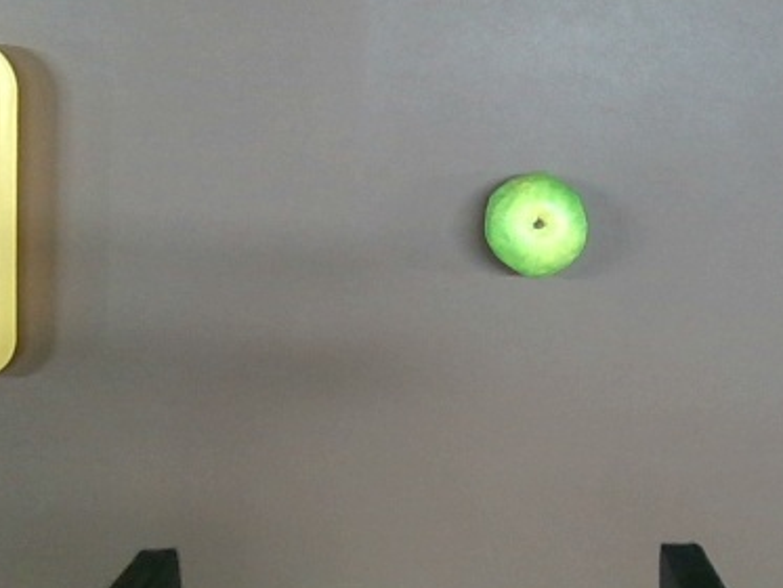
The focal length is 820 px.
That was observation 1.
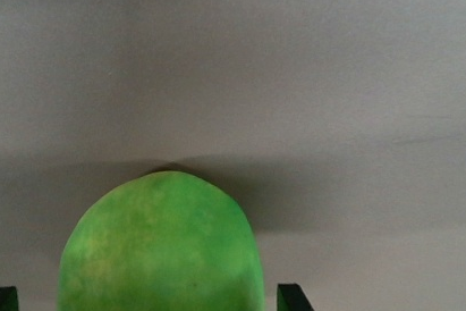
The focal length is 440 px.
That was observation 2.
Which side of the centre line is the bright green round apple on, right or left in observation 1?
Right.

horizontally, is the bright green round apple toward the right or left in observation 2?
Left.

